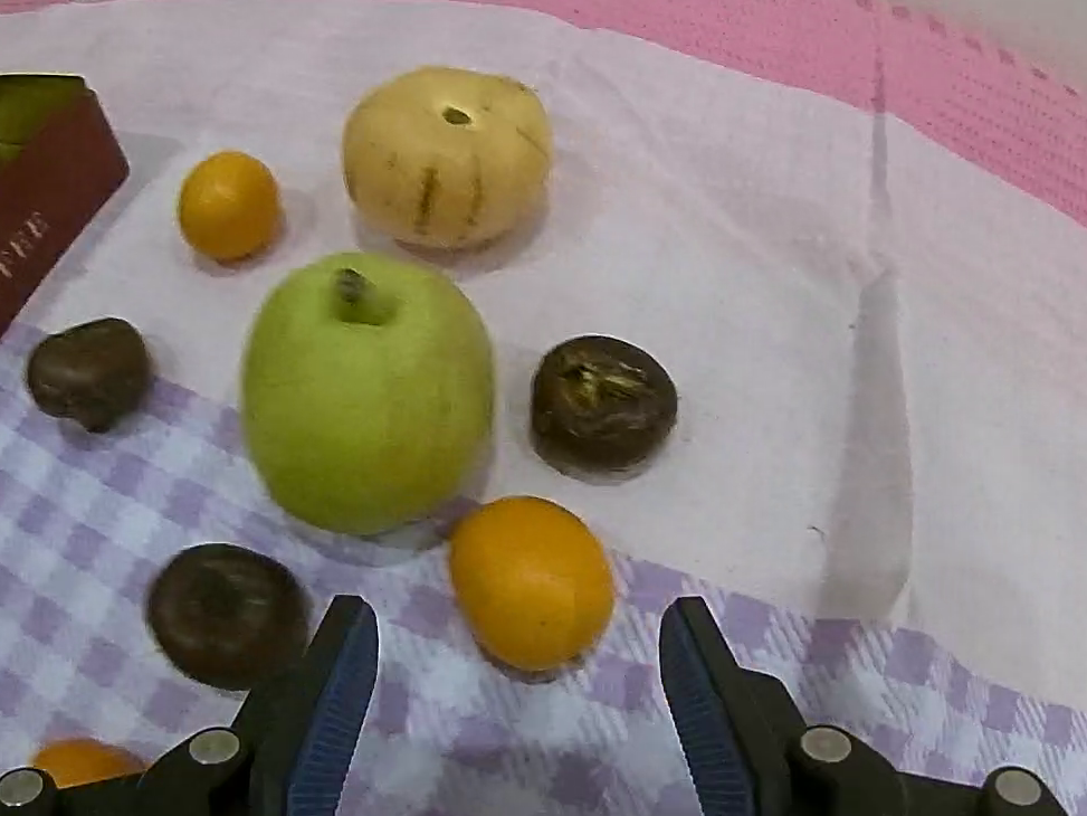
If a laser dot intended for the smooth orange at pixel <76, 760> fell on the small orange fruit at pixel <530, 573>, would the dot be off to the left or right of where it should be?

right

To tow the green apple farther from the smooth orange at pixel <76, 760>, which way should the robot drag it, right or left?

right

To move the green apple closer to the middle of the picture, which way would it have to go, left or right?

right

